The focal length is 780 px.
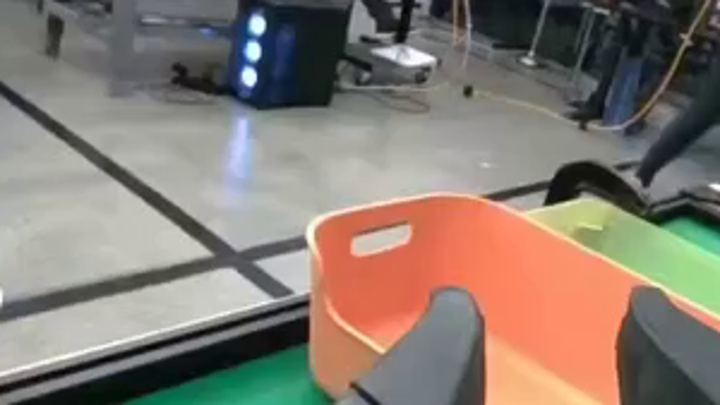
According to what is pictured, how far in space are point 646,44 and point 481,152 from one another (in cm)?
120.3

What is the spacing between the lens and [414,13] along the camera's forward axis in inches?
179.98

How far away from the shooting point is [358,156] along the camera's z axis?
10.462ft

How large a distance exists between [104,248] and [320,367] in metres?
1.946

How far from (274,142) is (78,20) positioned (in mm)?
1490

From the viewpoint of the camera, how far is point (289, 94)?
3711 millimetres

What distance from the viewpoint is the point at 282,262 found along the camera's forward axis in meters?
2.292

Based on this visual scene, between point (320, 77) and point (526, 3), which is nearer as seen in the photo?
point (320, 77)

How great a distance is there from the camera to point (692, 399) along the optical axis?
0.238 ft

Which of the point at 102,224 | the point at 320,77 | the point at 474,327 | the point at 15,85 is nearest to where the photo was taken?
the point at 474,327

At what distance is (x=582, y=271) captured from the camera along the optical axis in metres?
0.421

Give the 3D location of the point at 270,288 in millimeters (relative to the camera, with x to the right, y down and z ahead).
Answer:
(-231, 230, 2136)

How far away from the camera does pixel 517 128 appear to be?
4.042 metres

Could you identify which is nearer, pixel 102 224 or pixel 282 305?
pixel 282 305

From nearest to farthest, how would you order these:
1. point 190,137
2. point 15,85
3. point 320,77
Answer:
1. point 190,137
2. point 15,85
3. point 320,77

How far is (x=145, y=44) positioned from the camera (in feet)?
12.745

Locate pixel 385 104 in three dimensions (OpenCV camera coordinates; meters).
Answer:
(0.139, -0.495, 3.930)

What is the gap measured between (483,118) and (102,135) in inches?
76.40

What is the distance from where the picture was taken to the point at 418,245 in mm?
448

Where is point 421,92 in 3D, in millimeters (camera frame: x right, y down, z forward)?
(348, -609, 4282)

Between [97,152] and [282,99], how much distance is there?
1103mm

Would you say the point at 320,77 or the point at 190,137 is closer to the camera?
the point at 190,137
